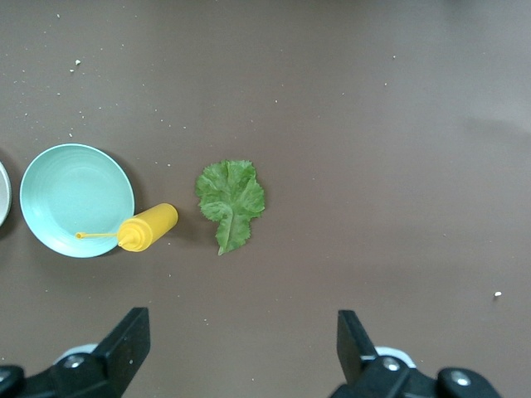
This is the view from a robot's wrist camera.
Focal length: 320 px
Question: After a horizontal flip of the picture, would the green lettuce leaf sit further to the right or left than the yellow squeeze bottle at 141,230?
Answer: left

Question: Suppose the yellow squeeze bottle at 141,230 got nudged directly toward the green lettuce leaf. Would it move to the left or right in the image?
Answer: right

